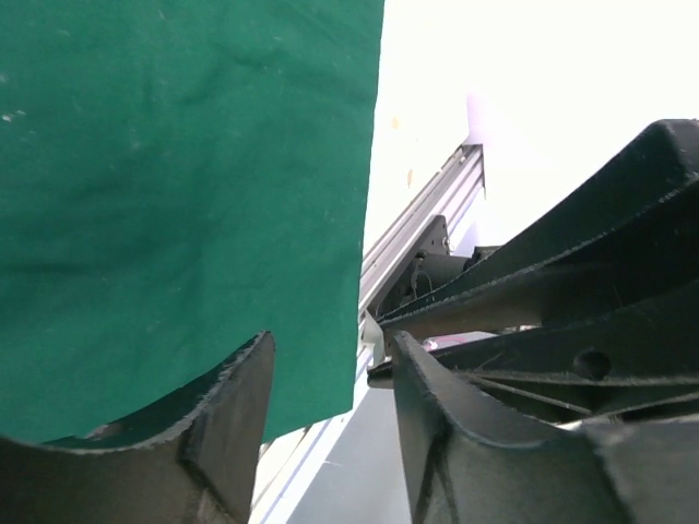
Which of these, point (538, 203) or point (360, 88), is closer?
point (360, 88)

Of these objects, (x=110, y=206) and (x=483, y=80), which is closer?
(x=110, y=206)

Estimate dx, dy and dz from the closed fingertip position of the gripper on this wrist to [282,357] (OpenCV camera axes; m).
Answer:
(-0.046, 0.043, 0.164)

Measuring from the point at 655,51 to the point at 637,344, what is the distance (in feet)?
1.832

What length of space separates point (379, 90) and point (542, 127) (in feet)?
1.088

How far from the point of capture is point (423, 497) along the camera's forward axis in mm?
90

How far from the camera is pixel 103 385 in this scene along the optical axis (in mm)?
200

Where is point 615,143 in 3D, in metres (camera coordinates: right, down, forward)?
(0.355, -0.167, 0.578)

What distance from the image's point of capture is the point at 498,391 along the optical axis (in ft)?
0.480

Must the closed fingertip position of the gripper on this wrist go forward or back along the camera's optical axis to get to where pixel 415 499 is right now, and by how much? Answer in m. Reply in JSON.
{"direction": "back", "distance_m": 0.048}

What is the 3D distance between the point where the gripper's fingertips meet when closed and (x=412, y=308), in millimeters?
31

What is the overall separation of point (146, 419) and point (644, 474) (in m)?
0.076

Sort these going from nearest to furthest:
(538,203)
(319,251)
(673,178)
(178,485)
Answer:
(178,485), (673,178), (319,251), (538,203)

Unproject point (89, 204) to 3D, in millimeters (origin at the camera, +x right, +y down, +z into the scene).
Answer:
(-119, -27, 187)

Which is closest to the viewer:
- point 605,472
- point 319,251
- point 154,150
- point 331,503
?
point 605,472

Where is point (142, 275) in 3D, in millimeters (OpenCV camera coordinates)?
(-107, 5, 212)

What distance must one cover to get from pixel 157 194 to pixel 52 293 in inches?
2.59

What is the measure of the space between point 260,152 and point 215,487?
0.738 ft

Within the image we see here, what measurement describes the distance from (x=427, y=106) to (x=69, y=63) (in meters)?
0.391

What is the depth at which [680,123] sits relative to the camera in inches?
4.26

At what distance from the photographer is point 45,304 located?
176 millimetres

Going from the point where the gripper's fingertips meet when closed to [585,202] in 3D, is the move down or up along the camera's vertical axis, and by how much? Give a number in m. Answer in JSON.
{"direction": "up", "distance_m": 0.043}

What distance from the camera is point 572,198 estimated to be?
0.424 feet

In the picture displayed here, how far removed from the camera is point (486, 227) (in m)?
0.753

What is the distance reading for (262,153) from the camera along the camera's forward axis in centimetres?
27.3

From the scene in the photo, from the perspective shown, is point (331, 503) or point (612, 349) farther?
point (331, 503)

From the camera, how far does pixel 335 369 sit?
1.197 feet
